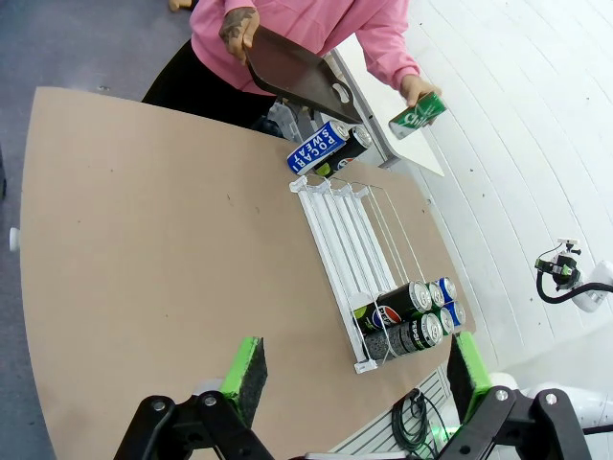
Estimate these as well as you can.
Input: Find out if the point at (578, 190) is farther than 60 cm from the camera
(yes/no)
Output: Yes
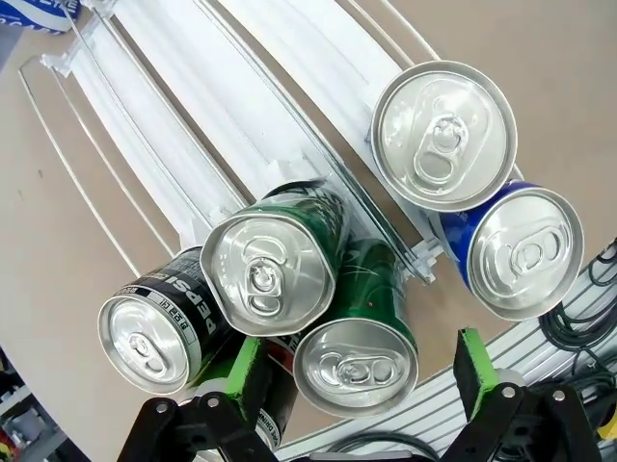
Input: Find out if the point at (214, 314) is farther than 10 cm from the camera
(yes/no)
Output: Yes
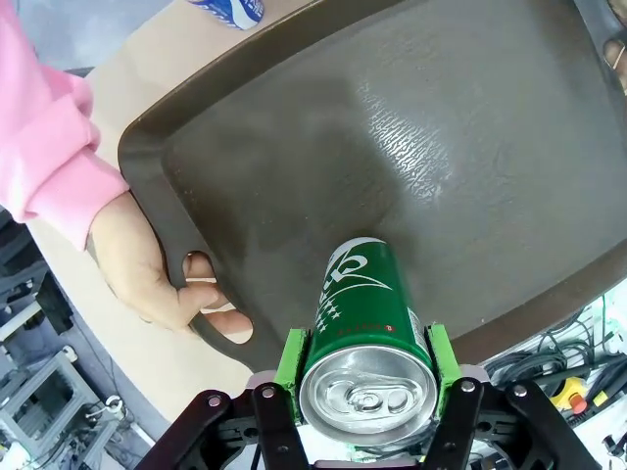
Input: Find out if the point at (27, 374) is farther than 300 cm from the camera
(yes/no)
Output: No
